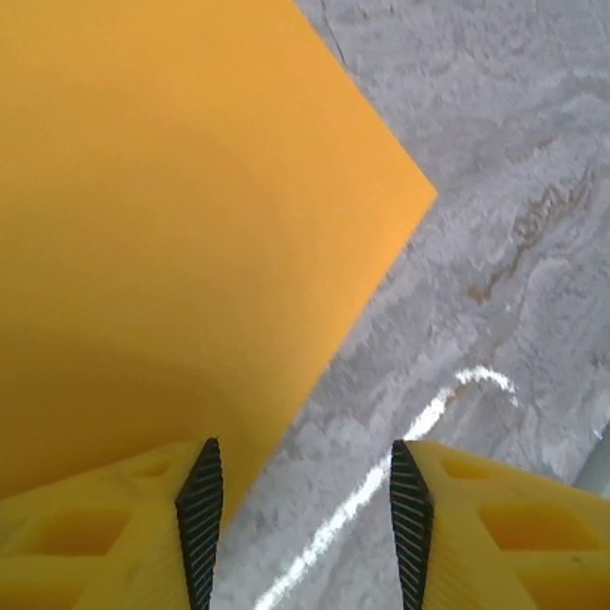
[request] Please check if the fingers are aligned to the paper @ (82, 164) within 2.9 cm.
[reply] No.
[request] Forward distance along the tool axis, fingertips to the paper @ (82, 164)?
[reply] 1.2 cm.
